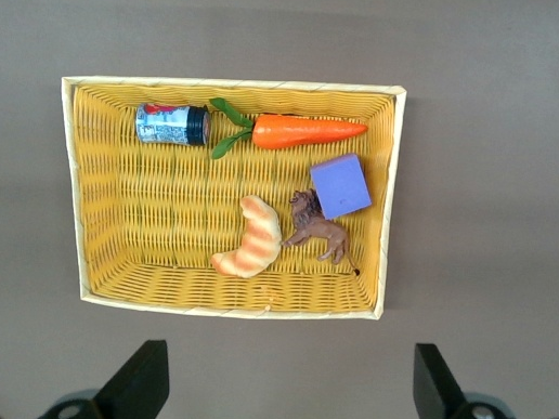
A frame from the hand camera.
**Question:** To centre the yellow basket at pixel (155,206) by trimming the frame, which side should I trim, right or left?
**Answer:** right

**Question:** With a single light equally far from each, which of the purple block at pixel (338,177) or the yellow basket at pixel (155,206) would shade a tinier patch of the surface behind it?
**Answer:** the purple block

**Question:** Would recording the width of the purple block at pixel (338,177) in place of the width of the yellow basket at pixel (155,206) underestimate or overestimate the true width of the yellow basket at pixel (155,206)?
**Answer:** underestimate

